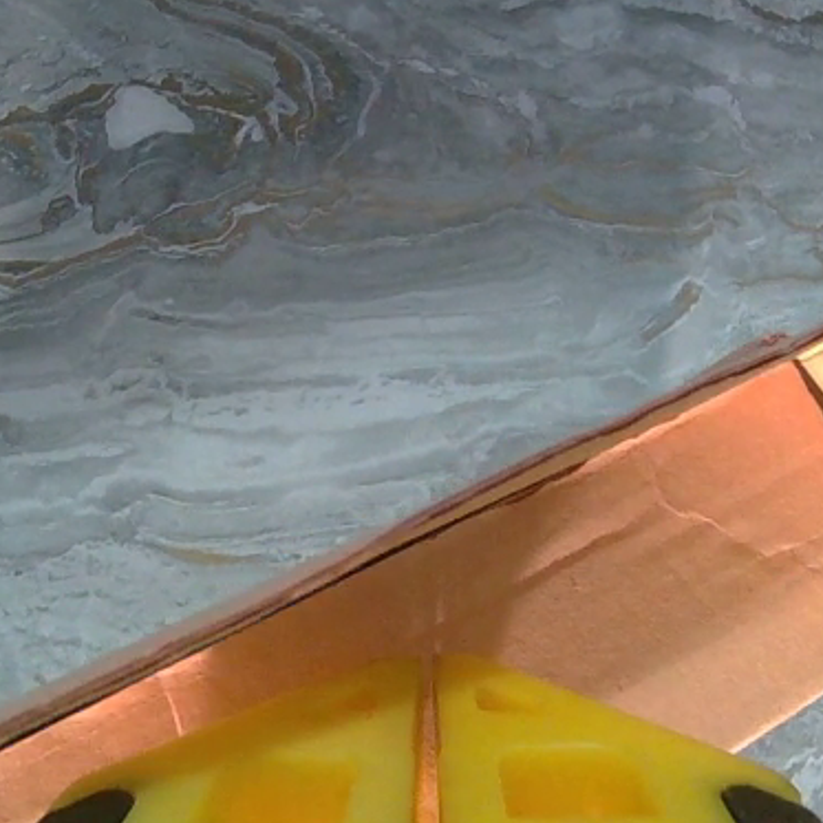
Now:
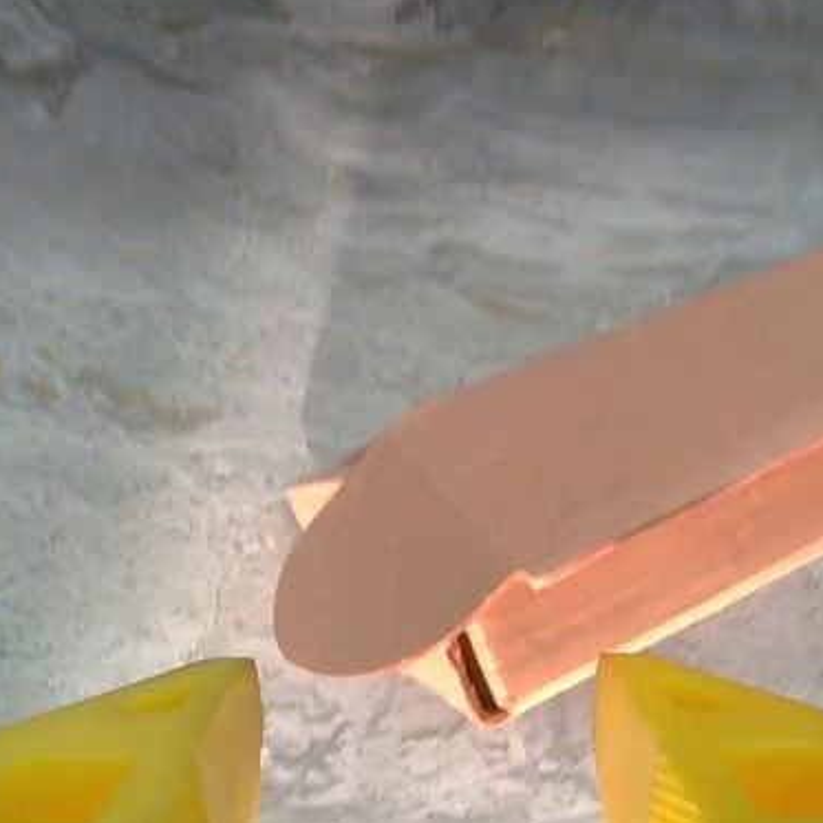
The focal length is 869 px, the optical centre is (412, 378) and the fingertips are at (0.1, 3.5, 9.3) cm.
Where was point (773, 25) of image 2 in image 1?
[520, 149]
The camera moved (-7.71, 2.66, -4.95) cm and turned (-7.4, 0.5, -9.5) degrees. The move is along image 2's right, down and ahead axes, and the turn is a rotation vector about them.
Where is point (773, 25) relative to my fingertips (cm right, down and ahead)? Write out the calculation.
Match in image 1: (520, 149)
Lens distortion: small
Without the rotation = (520, 149) rotated by (7.4, -0.5, 9.5) degrees = (564, 47)
Disparity in x = 564 - 773 = -209 px
Pixels from centre = 564 - 412 = 152 px
Depth = (focal length * move right - pixels from centre * move ahead) / disparity = (869 * (-7.71) - 152 * (-4.95)) / (-209) = (-6699.99 - (-752.4)) / (-209) = -5947.59 / (-209) = 28.5 cm
Right of the camera ~ 12.0 cm
Down from the camera ~ -11.7 cm
Offset = (right, down, depth) - fingertips = (12.0, -11.7, 28.5) - (0.1, 3.5, 9.3) = (11.9, -15.2, 19.2) cm
Between the fingers? no
